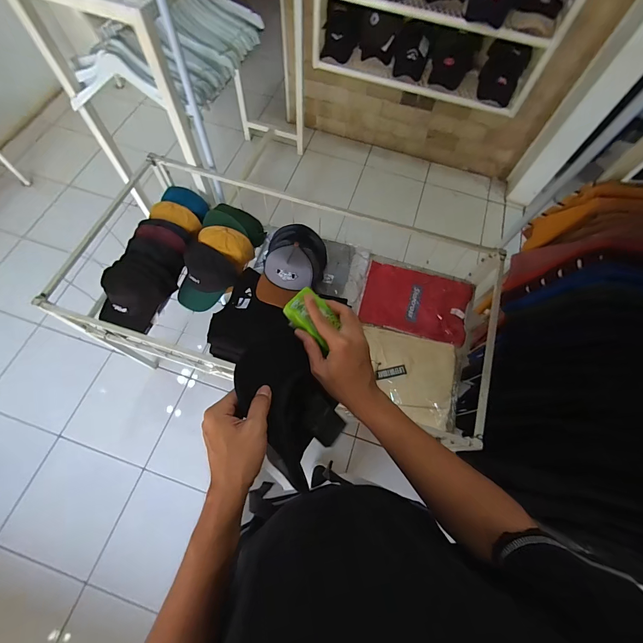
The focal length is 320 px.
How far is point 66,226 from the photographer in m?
1.885

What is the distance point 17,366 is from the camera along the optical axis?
1473 millimetres

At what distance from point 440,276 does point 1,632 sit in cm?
203.6

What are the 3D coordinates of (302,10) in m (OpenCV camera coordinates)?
(-0.084, -1.340, 1.380)

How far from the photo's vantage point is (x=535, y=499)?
2.078 feet

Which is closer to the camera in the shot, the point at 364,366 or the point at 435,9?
the point at 364,366

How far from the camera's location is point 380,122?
1.945 meters

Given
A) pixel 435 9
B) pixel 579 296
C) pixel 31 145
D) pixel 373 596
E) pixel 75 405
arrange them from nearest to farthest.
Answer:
pixel 373 596, pixel 579 296, pixel 435 9, pixel 75 405, pixel 31 145

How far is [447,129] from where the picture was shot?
6.079 ft

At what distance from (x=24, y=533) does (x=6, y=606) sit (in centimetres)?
22.9

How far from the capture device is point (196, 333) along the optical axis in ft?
3.337

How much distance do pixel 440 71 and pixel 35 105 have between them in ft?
7.014

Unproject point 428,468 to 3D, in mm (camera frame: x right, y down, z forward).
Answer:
(131, 179, 390)

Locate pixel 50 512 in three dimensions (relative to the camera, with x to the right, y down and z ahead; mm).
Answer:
(-1110, 783, 1312)

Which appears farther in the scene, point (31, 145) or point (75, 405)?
point (31, 145)

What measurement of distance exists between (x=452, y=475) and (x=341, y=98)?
2.118 m

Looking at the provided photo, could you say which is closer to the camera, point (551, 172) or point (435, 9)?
point (435, 9)

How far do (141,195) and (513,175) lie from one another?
78.76 inches

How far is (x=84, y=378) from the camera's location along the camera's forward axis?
4.836 feet

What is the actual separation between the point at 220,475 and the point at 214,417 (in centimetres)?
6.1

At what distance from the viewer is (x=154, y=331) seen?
103.0 cm

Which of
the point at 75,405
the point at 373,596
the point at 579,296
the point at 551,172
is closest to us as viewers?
the point at 373,596

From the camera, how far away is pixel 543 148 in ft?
5.450
